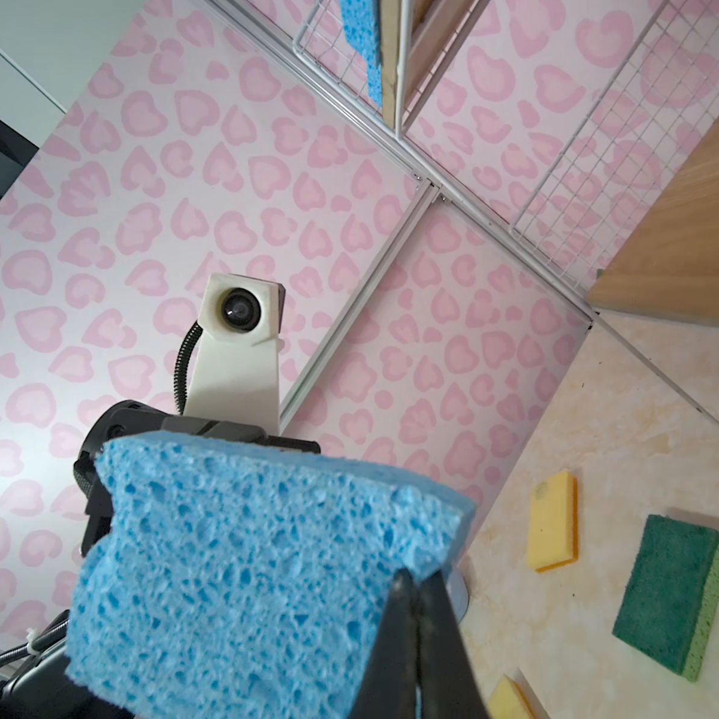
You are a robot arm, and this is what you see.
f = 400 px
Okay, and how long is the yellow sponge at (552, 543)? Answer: 11.5 cm
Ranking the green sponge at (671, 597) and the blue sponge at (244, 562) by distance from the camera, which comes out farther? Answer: the green sponge
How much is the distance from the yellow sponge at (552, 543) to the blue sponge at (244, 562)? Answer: 49.2 cm
